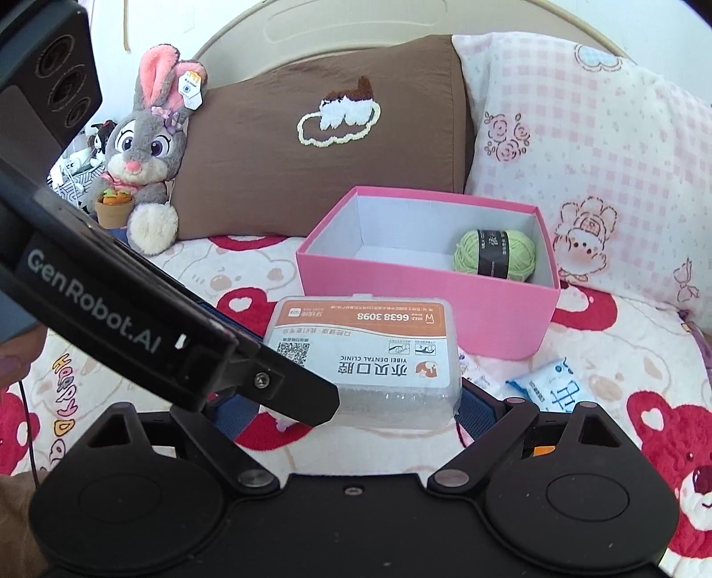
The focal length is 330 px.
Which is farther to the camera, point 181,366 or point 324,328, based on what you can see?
point 324,328

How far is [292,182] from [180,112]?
1.245 ft

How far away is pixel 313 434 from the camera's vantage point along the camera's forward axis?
1.014 ft

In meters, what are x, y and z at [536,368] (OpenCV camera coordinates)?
(0.212, 0.070, 0.337)

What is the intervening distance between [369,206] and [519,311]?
0.300 metres

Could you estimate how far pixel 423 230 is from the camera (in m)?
0.504

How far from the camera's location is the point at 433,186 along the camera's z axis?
0.472 meters

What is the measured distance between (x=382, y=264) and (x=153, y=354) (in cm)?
28.6

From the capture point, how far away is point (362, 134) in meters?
0.461

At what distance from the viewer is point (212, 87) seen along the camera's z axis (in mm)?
663

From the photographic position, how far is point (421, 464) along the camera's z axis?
0.273 m

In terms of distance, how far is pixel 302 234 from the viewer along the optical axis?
0.594m

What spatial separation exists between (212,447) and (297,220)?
0.550 meters

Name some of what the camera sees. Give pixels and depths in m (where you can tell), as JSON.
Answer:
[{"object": "clear plastic case", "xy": [363, 355]}, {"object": "pink box", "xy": [497, 315], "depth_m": 0.318}]

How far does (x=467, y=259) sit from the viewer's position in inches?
16.91

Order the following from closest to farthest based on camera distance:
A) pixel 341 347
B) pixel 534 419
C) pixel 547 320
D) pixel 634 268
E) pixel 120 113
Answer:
pixel 534 419 → pixel 341 347 → pixel 547 320 → pixel 634 268 → pixel 120 113

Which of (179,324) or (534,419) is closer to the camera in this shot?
(179,324)

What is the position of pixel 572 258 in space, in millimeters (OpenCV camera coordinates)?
(336, -75, 422)
